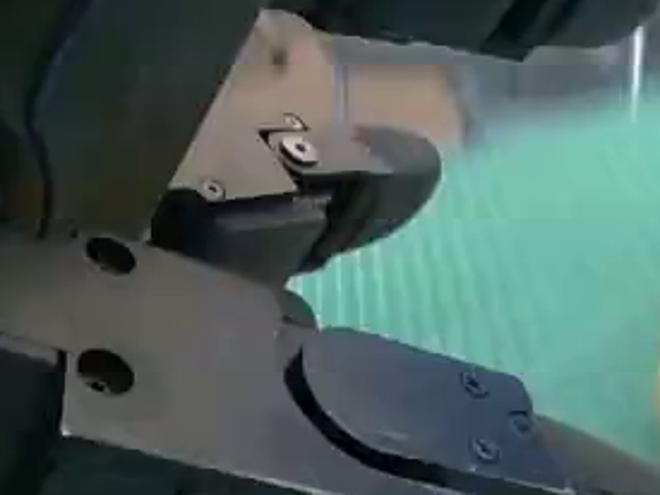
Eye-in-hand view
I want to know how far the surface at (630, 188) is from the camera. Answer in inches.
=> Roughly 16.2 inches.
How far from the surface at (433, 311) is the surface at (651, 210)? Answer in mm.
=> Roughly 99 millimetres.
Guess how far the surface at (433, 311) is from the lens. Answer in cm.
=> Roughly 38.5 centimetres.
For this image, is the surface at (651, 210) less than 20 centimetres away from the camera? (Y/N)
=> N.
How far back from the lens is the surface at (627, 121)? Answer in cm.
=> Roughly 45.4 centimetres.
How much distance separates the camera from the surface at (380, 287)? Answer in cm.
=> Roughly 41.1 centimetres.
